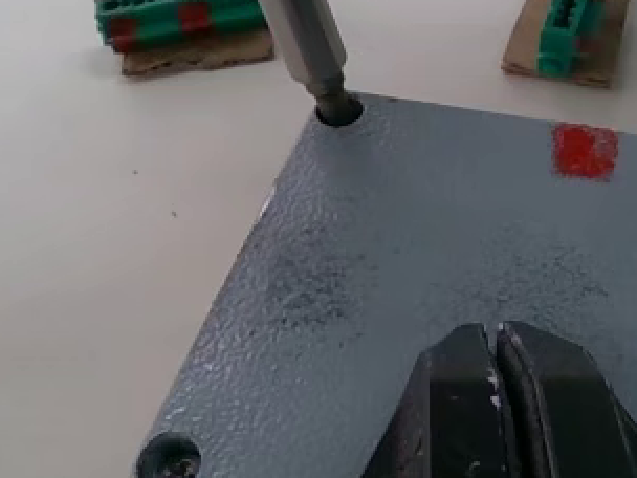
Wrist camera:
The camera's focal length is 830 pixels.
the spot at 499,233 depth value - 102mm
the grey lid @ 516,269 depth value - 98mm
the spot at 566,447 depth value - 70mm
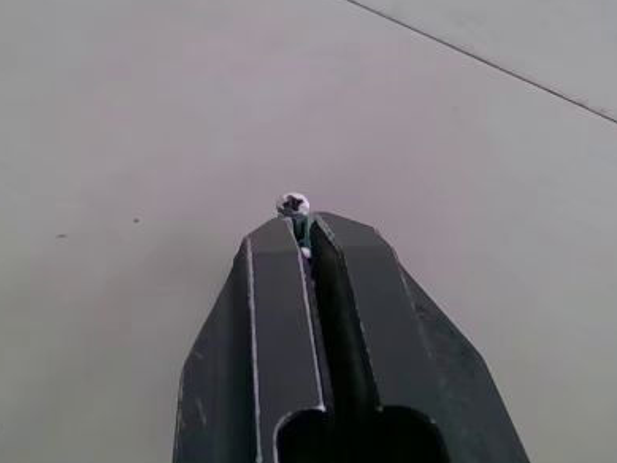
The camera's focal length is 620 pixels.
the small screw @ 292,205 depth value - 102mm
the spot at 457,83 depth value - 170mm
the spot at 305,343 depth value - 65mm
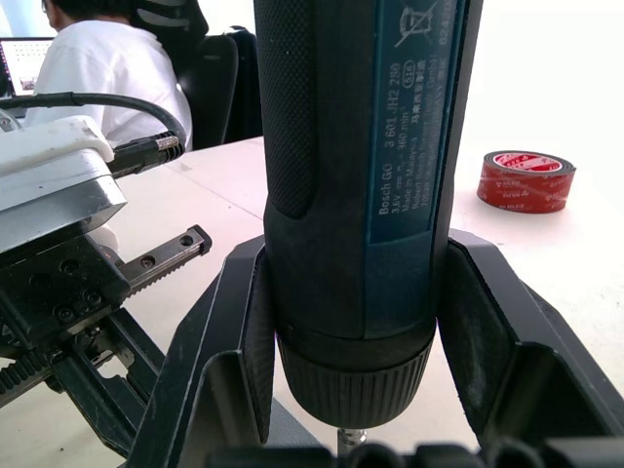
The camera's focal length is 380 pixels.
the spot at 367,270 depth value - 67mm
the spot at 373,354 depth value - 75mm
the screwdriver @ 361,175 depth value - 60mm
